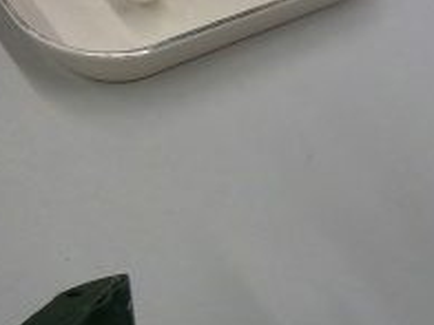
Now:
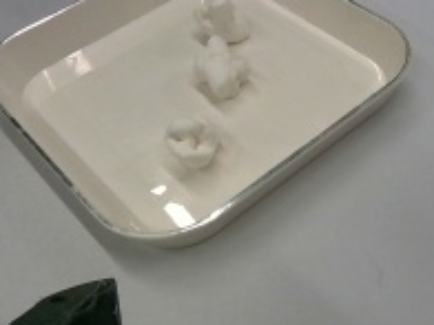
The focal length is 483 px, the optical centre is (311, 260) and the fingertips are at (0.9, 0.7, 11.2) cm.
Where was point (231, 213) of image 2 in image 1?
[166, 58]
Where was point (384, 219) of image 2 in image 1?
[323, 108]
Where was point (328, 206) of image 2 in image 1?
[270, 81]
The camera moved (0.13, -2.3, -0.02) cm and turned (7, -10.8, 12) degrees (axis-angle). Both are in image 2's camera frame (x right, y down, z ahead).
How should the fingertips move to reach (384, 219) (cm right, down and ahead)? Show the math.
Same point in image 1: (323, 108)
Lens distortion: small
Without the rotation = (323, 108) rotated by (-7, 10.8, -12) degrees = (388, 160)
Disparity in y = 160 - 219 = -59 px
Pixels from centre = 160 - 260 = -100 px
Depth = (focal length * move down - pixels from centre * move ahead) / disparity = (483 * (-2.3) - (-100) * (-0.02)) / (-59) = (-1110.9 - 2) / (-59) = -1112.9 / (-59) = 18.9 cm
Right of the camera = (x - centre x) * depth / focal length = (384 - 311) * 18.9 / 483 = 2.9 cm
Down from the camera = (y - centre y) * depth / focal length = (219 - 260) * 18.9 / 483 = -1.6 cm
From the fingertips = (right, down, depth) - fingertips = (2.9, -1.6, 18.9) - (0.9, 0.7, 11.2) = (2.0, -2.3, 7.7) cm
Is that point where the fingertips would close? no
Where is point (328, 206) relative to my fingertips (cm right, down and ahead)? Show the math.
Same point in image 1: (270, 81)
Lens distortion: small
Without the rotation = (270, 81) rotated by (-7, 10.8, -12) degrees = (332, 148)
Disparity in y = 148 - 206 = -58 px
Pixels from centre = 148 - 260 = -112 px
Depth = (focal length * move down - pixels from centre * move ahead) / disparity = (483 * (-2.3) - (-112) * (-0.02)) / (-58) = (-1110.9 - 2.24) / (-58) = -1113.14 / (-58) = 19.2 cm
Right of the camera = (x - centre x) * depth / focal length = (328 - 311) * 19.2 / 483 = 0.7 cm
Down from the camera = (y - centre y) * depth / focal length = (206 - 260) * 19.2 / 483 = -2.1 cm
From the fingertips = (right, down, depth) - fingertips = (0.7, -2.1, 19.2) - (0.9, 0.7, 11.2) = (-0.2, -2.8, 8.0) cm
Is that point where the fingertips would close? no
